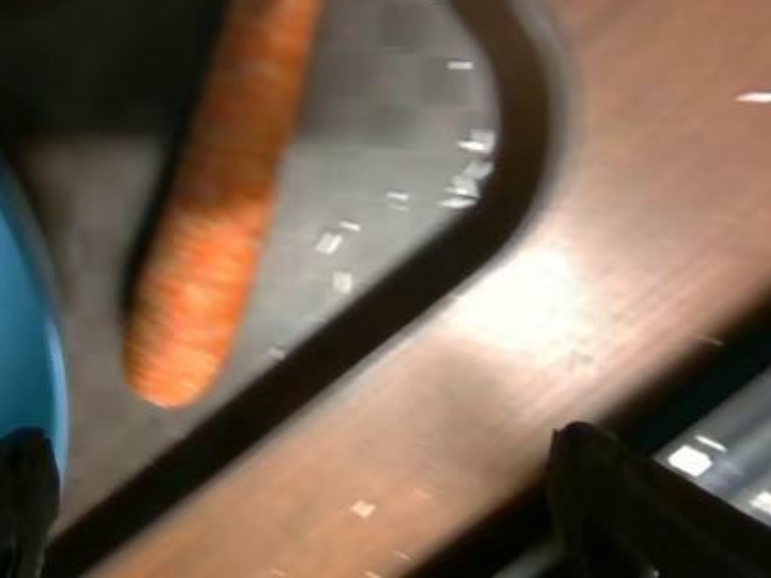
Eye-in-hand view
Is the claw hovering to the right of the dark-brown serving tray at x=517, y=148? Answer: No
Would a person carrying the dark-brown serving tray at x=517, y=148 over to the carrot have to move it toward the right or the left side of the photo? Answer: left
